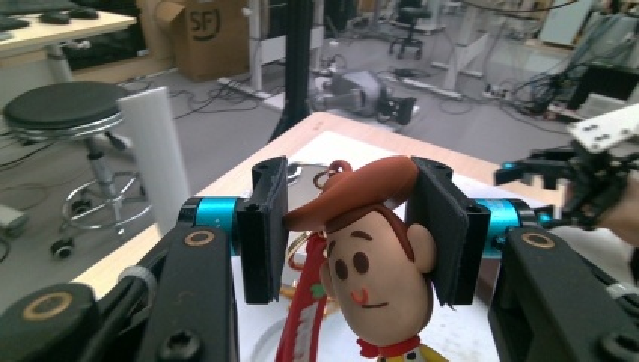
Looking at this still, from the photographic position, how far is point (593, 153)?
36.0 centimetres

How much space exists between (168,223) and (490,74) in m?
3.401

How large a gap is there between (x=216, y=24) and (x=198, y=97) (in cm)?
57.1

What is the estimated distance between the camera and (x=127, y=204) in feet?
4.182

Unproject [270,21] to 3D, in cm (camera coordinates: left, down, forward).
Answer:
(35.9, -116.2, 237.9)

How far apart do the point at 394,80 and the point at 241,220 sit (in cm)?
283.3

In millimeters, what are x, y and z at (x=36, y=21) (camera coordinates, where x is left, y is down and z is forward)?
(1024, -577, 1178)

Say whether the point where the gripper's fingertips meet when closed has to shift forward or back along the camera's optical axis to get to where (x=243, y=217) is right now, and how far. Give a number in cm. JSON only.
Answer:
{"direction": "back", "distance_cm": 3.4}

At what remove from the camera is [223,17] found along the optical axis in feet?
7.747

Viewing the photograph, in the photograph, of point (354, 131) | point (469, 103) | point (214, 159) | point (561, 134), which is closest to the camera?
point (354, 131)

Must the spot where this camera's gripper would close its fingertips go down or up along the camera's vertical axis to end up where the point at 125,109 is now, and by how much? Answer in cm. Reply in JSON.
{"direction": "up", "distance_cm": 3.8}

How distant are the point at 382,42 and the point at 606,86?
85.50 inches

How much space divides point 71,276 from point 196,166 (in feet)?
2.289

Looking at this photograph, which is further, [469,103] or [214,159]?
[469,103]

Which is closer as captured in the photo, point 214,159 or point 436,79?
point 214,159

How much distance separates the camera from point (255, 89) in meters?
2.294

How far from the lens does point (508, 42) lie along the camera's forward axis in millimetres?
3897

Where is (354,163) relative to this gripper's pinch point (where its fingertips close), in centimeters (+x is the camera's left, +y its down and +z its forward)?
(-5.2, -3.8, 46.2)

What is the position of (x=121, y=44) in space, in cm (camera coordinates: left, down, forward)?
(140.2, -96.5, 229.2)

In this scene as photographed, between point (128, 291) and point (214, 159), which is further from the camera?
point (214, 159)

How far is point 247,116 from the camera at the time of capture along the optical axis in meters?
2.057

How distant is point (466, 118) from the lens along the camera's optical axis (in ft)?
7.322

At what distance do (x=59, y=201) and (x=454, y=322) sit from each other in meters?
1.556

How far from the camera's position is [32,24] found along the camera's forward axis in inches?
45.00

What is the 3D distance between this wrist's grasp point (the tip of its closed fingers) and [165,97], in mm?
94

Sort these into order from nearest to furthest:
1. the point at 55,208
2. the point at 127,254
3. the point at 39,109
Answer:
the point at 127,254 < the point at 39,109 < the point at 55,208

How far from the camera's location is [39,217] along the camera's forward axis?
4.076 ft
